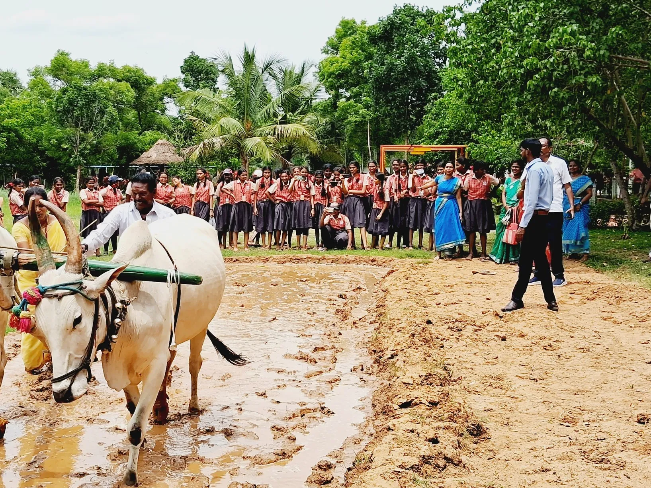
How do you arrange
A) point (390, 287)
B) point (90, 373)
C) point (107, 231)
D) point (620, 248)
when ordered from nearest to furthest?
1. point (90, 373)
2. point (107, 231)
3. point (390, 287)
4. point (620, 248)

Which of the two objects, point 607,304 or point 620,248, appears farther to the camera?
point 620,248

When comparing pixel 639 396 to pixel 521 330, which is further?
pixel 521 330

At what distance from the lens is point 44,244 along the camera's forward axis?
4824 mm

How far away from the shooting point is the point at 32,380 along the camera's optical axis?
790 cm

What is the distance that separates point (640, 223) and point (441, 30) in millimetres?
7298

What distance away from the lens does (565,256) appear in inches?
613

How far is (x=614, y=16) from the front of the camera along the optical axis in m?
14.1

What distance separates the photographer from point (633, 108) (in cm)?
1830

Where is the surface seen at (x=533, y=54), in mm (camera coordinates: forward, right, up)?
(14197, 3440, 3170)

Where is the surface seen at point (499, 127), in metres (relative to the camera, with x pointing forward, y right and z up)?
(22.18, 4.51, 3.06)

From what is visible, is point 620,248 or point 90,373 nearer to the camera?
point 90,373

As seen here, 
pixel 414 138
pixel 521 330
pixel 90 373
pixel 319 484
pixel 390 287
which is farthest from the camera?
pixel 414 138

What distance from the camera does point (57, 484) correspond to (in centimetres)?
543

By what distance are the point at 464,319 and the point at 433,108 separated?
22.6 m

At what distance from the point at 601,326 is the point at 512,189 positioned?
17.0 feet

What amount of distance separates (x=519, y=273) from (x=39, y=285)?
6.93 metres

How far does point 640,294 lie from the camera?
1111cm

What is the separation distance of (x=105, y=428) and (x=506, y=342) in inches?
167

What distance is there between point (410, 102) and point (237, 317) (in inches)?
999

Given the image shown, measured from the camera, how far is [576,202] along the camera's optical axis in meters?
14.9

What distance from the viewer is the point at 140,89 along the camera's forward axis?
47.5m

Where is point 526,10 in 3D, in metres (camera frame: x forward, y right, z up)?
(13.73, 3.22, 3.78)
